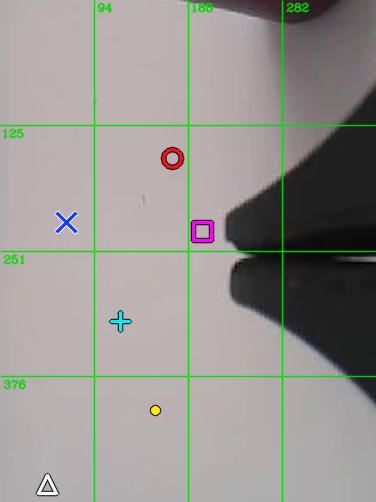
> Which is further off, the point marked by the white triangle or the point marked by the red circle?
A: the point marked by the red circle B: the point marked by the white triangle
B
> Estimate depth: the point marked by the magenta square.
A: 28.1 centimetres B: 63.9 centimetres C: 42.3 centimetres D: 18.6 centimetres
C
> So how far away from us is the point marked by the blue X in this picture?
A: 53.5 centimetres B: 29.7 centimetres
A
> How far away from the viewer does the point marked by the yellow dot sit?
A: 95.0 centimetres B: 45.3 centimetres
B
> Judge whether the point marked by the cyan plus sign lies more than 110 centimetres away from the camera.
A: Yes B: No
B
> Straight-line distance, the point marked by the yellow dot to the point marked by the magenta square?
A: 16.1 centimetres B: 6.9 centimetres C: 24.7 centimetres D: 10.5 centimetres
D
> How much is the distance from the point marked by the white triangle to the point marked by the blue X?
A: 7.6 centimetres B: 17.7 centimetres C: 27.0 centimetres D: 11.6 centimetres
B
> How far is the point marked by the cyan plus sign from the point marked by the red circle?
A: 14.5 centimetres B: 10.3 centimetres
B
